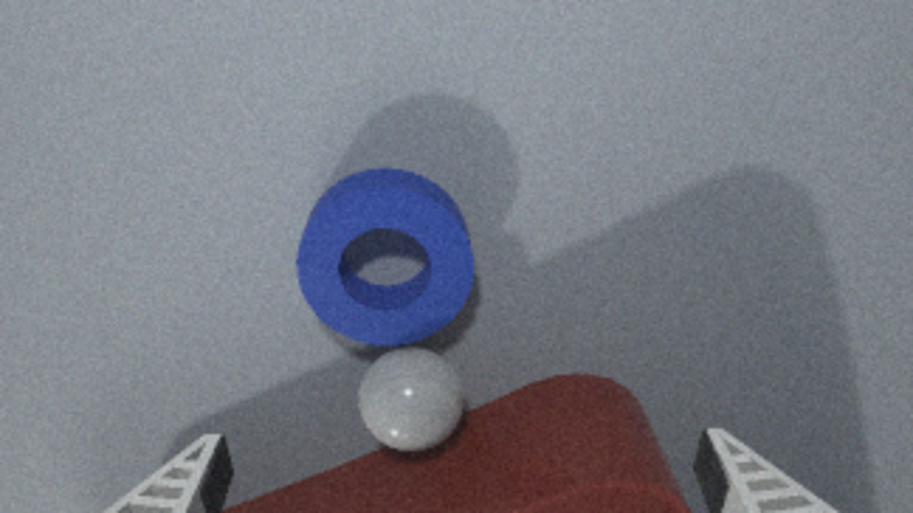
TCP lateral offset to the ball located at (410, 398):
Left by 0.7 in.
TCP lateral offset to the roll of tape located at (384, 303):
Left by 1.1 in.
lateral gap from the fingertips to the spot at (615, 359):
Right by 2.6 in.
